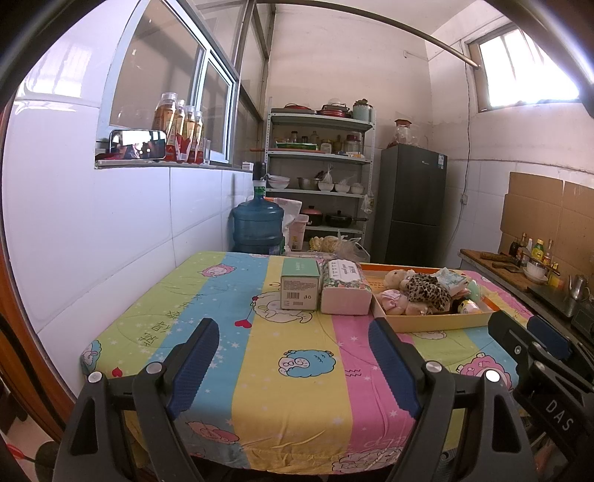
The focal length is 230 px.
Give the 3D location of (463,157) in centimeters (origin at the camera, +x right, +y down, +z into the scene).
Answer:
(163.3, -99.0, 159.9)

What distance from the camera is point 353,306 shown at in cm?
37.2

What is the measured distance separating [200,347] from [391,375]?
0.282 ft

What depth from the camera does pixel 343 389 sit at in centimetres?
23.0

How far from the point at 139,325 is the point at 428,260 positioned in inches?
92.32

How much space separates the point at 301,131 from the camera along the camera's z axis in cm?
209.7

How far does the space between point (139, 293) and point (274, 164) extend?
2.10 meters

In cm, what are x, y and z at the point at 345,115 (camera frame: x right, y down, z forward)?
(48.7, -138.3, 184.5)

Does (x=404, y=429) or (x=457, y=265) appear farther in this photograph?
(x=457, y=265)

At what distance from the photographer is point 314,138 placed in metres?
2.09

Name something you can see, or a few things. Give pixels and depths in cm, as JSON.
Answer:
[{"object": "shallow orange-rimmed tray", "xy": [438, 320], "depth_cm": 32.0}, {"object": "leopard-print plush", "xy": [427, 290], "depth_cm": 33.2}, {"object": "green-topped box", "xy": [299, 284], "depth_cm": 37.4}, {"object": "floral tissue pack", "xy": [345, 287], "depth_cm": 36.3}]

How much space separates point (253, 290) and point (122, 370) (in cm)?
29.5

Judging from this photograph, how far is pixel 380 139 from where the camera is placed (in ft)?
6.95

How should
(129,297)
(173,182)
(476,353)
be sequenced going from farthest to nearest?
(173,182) → (129,297) → (476,353)

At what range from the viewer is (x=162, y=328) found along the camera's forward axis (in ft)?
1.00

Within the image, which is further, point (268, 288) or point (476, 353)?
point (268, 288)

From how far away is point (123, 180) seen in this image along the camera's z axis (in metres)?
0.31

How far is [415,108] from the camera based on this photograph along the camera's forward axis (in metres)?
1.95
